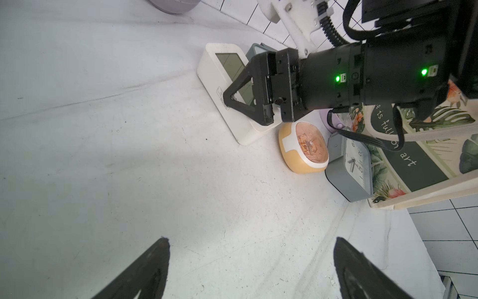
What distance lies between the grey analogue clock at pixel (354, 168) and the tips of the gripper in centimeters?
~33.2 cm
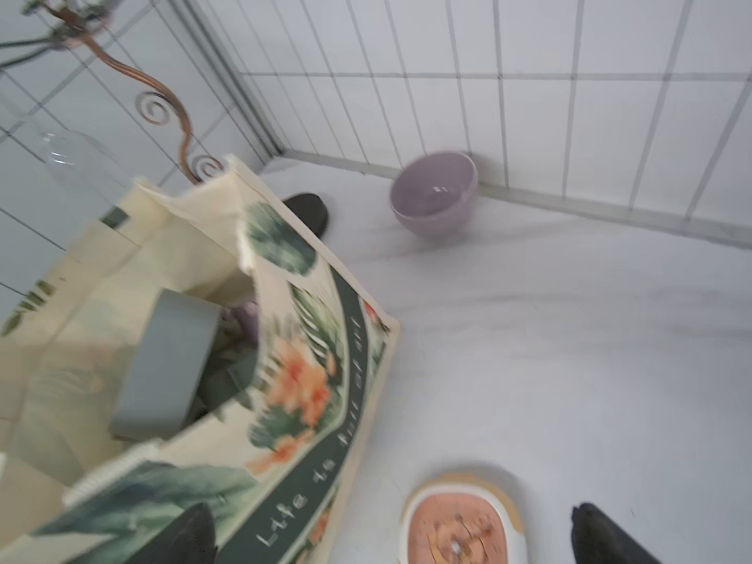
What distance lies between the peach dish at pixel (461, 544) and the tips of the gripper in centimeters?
~23.0 cm
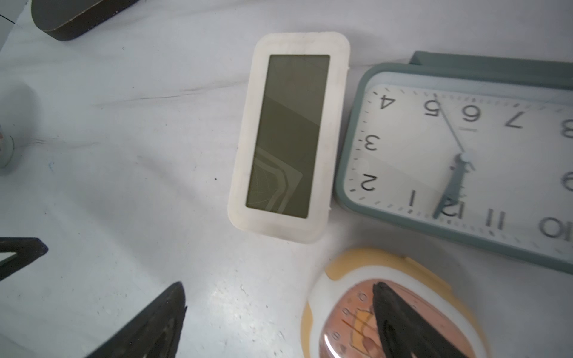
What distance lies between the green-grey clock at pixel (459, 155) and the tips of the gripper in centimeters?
~13.6 cm
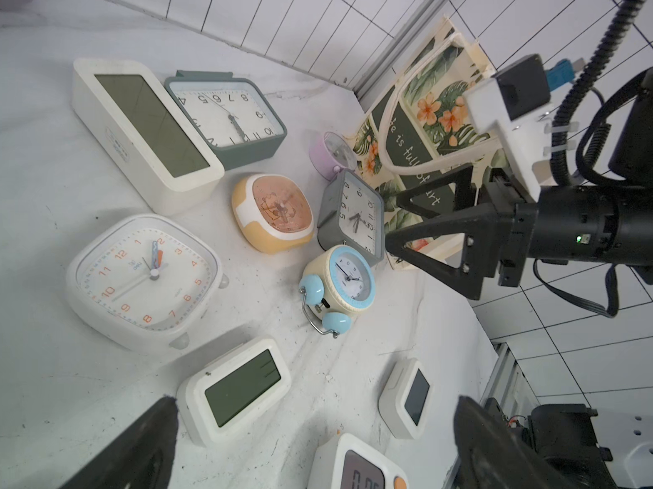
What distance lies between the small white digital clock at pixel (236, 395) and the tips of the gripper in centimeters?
~15.3 cm
